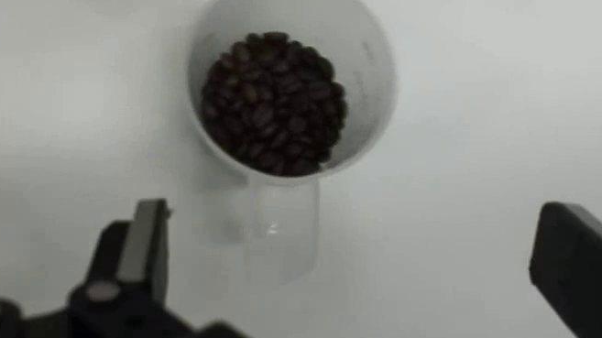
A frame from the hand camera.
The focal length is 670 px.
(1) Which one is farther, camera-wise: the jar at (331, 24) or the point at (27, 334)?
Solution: My answer is the jar at (331, 24).
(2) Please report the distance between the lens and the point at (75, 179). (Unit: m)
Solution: That's 0.336 m.
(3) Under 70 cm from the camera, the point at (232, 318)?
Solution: Yes
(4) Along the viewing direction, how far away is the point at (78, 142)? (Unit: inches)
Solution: Approximately 13.4 in.
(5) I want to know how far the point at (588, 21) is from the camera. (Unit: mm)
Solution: The depth is 381 mm.
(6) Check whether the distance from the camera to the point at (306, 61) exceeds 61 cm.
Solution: No
